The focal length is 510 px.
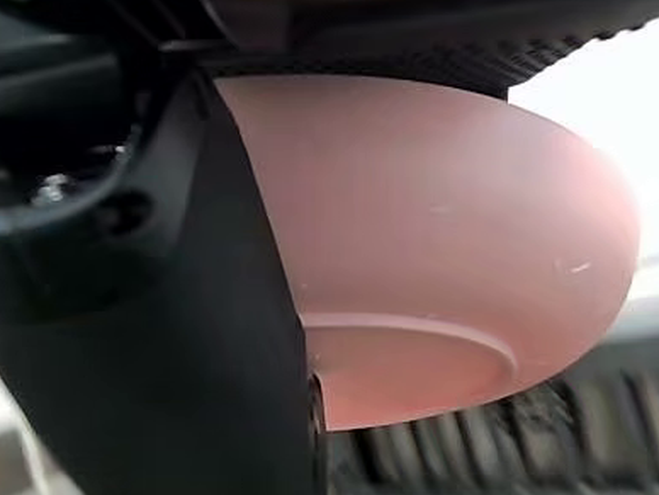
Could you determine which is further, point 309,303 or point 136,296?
point 309,303

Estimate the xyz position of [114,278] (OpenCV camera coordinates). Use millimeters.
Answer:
(-20, 3, 49)

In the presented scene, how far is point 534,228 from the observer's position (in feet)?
0.293

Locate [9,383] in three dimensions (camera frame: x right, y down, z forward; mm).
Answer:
(-33, 14, 56)

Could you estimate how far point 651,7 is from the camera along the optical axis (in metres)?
0.057

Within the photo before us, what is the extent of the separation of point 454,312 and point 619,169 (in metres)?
0.041

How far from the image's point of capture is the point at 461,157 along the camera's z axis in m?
0.081

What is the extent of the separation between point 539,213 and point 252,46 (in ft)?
0.186

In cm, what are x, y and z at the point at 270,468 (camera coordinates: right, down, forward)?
(-0.8, 2.9, 6.8)

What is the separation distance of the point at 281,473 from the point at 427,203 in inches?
1.79

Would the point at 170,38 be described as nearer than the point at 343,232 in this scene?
Yes

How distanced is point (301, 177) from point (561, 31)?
4.1 cm

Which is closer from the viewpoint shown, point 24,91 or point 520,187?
point 24,91

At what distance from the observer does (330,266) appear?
86 millimetres

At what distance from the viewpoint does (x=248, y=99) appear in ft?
0.252

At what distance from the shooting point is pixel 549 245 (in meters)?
0.092

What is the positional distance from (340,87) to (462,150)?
2.2cm

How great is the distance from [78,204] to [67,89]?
15 mm

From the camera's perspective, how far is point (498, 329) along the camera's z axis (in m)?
0.097

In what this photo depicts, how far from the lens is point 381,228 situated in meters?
0.084

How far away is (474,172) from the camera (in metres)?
0.082
